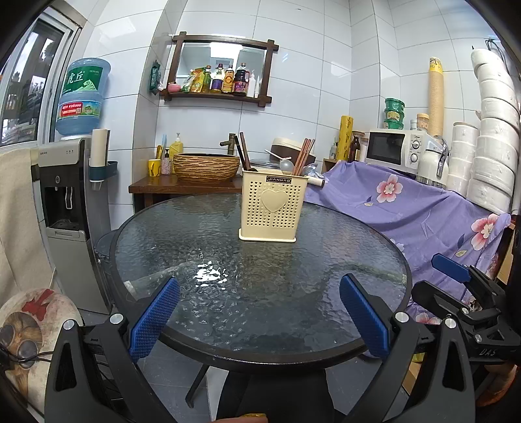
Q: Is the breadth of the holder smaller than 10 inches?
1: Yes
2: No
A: 1
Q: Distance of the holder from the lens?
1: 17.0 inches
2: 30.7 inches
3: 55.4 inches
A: 1
